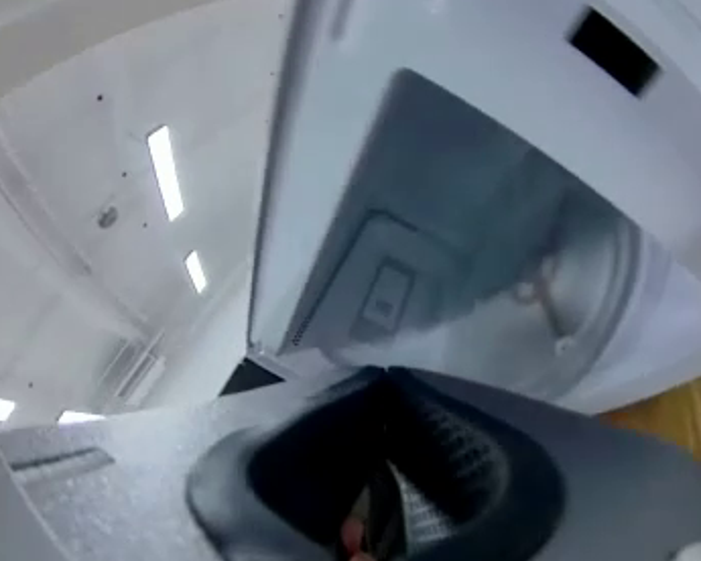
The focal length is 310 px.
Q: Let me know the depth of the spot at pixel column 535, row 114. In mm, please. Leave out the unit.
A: 62
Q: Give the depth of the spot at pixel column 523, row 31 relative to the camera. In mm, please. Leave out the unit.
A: 48
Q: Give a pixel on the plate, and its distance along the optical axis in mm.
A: column 598, row 277, 182 mm
